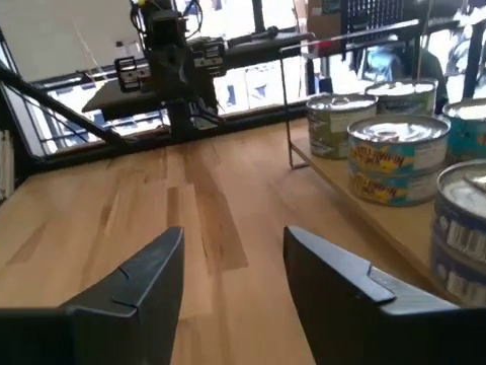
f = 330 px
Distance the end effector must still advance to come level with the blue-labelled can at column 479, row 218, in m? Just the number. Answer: 0.06
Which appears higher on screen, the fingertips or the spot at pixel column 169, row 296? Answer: the fingertips
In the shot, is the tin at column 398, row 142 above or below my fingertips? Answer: above
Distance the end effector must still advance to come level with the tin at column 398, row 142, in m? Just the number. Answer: 0.18
